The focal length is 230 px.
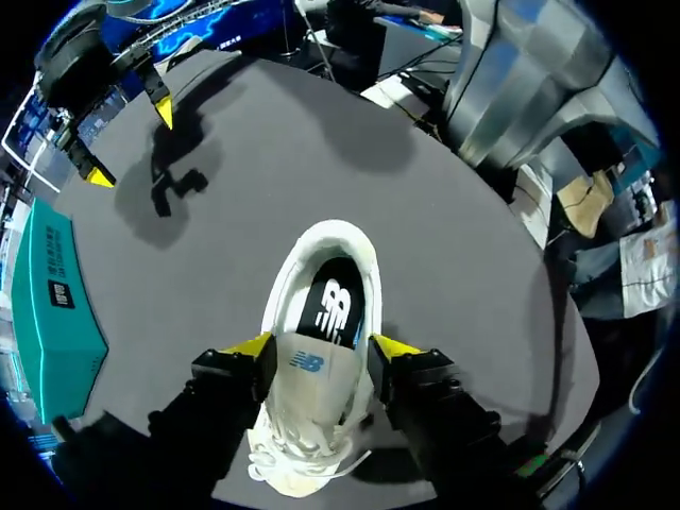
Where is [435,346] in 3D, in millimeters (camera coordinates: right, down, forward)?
(120, 108, 227)

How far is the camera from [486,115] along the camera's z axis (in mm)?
389

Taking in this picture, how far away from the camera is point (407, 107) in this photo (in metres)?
0.613

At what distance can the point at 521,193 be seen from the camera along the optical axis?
21.76 inches

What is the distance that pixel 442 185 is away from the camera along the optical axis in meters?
0.283

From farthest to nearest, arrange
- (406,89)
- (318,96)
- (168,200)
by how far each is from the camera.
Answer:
(406,89) > (318,96) > (168,200)

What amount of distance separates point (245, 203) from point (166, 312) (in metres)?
0.178

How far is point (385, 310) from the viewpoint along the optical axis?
23.7cm

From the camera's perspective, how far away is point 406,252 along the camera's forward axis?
0.838ft

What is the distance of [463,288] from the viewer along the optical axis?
24.6 cm

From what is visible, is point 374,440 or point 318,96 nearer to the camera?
point 374,440

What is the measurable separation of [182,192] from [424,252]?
341 mm

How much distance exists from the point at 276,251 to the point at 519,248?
1.175 feet

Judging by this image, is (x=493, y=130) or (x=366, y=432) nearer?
(x=366, y=432)

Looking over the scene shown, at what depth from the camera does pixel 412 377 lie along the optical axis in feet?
0.234

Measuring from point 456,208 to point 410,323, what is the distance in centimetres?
16.9

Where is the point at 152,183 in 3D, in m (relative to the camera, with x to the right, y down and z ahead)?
(-0.298, -0.118, 0.271)

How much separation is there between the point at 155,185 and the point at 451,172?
1.531 ft

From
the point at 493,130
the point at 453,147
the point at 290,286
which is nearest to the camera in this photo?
the point at 290,286

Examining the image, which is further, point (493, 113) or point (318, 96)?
point (493, 113)

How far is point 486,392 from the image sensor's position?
20.9cm

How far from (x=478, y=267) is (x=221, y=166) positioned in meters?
0.383

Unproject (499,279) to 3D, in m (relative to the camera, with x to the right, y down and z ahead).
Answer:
(0.236, 0.036, 0.251)
